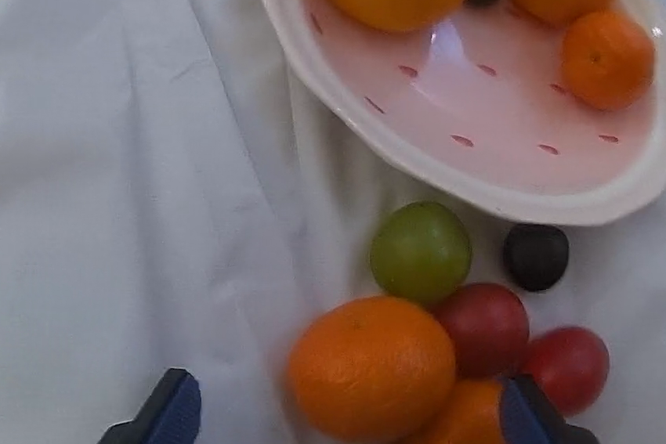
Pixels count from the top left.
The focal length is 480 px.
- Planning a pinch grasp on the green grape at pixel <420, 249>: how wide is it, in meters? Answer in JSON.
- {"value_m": 0.03}
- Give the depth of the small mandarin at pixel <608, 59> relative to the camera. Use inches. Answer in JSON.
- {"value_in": 6}
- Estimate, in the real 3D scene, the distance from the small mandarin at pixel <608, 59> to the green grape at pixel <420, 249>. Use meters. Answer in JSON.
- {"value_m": 0.11}
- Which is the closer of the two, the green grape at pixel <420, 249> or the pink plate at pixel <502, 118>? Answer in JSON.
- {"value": "green grape"}
